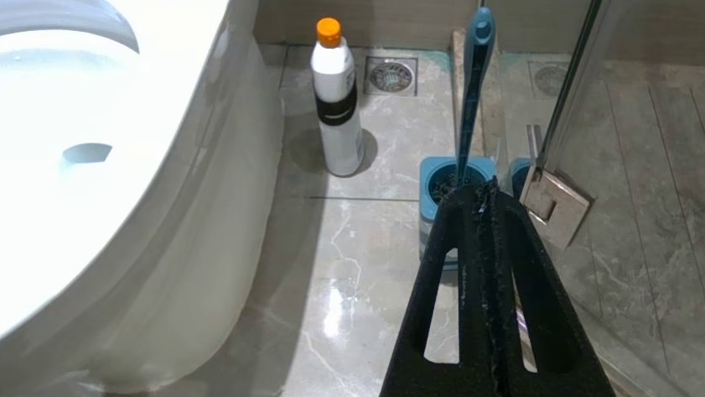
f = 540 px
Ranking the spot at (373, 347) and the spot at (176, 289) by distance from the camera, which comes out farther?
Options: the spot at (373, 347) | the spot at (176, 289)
the spot at (373, 347)
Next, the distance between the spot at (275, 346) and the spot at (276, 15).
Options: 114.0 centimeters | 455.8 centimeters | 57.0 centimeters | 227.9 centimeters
57.0 centimeters
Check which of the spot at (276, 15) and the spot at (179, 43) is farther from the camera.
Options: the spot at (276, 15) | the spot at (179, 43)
the spot at (276, 15)
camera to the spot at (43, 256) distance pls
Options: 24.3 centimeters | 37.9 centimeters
37.9 centimeters
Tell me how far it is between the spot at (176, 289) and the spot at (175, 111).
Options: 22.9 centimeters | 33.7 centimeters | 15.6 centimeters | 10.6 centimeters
22.9 centimeters
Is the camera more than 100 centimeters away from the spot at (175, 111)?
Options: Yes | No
No
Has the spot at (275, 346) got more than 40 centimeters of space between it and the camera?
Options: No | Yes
Yes
